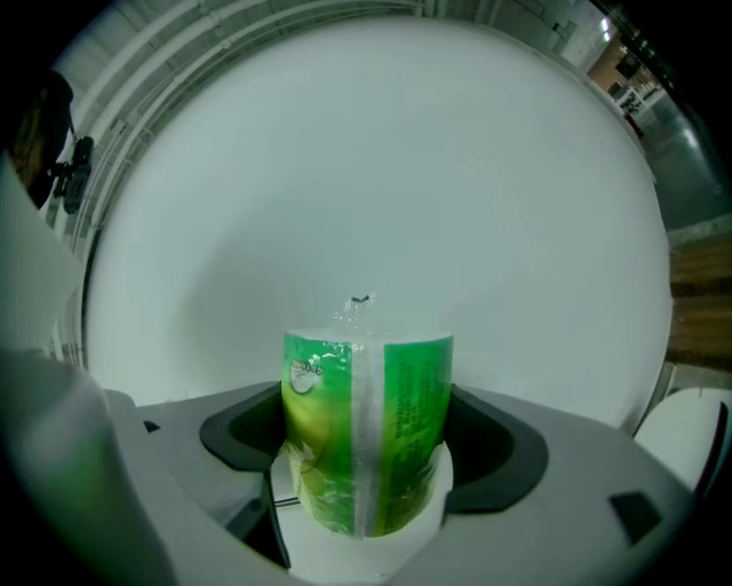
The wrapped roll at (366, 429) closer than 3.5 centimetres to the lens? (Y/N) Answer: N
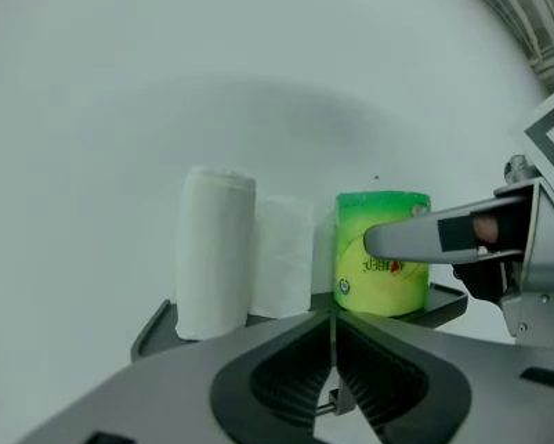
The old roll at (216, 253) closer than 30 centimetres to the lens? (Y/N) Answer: Y
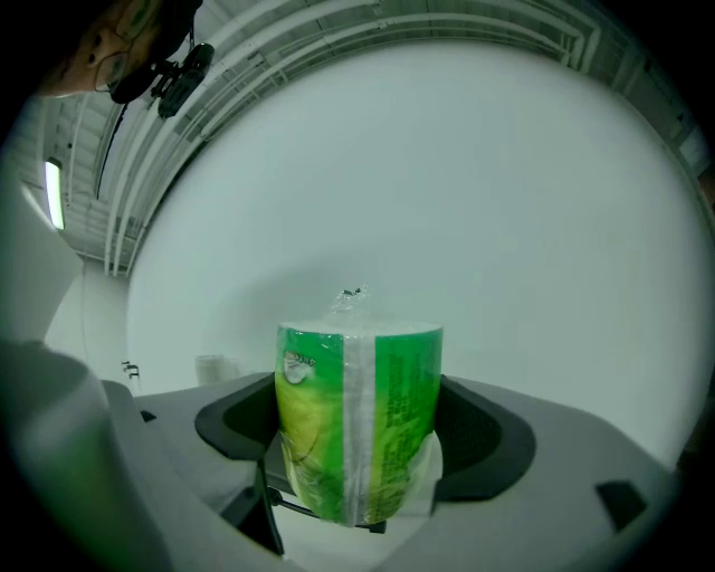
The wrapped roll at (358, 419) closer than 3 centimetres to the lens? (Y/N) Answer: N
